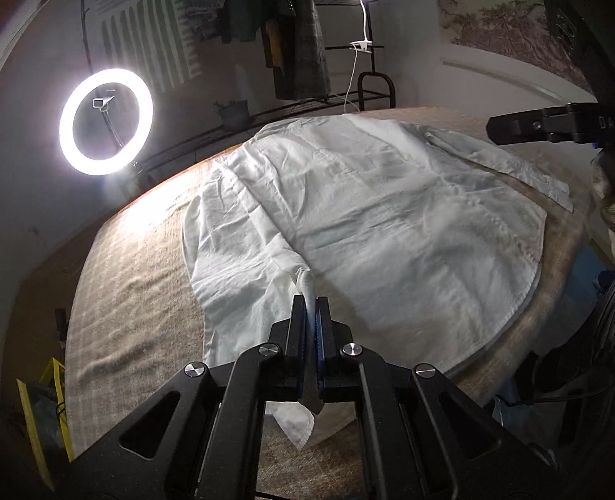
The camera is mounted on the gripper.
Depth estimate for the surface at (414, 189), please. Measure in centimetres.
28.6 centimetres
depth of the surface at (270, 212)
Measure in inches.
11.6 inches
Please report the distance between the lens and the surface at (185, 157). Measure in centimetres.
89.9 centimetres
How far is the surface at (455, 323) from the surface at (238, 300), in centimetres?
19.3 centimetres
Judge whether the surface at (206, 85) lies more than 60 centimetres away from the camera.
yep
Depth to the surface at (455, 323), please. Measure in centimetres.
15.8 centimetres
